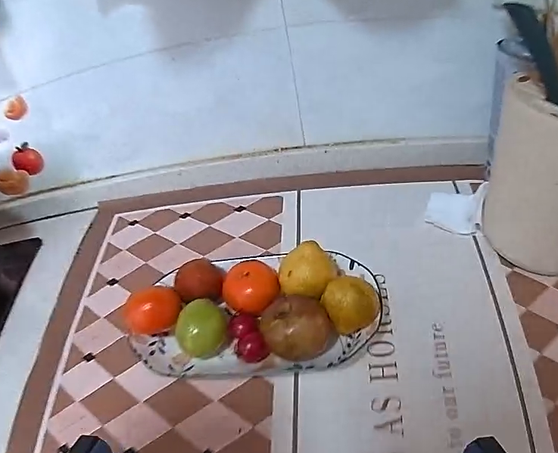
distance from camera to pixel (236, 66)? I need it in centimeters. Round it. 59cm
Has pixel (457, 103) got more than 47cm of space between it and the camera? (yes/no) Yes
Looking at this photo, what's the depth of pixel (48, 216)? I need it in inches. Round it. 29in
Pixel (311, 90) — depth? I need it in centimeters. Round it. 62cm
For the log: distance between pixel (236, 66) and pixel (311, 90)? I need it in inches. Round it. 4in
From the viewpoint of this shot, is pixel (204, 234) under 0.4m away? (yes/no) No
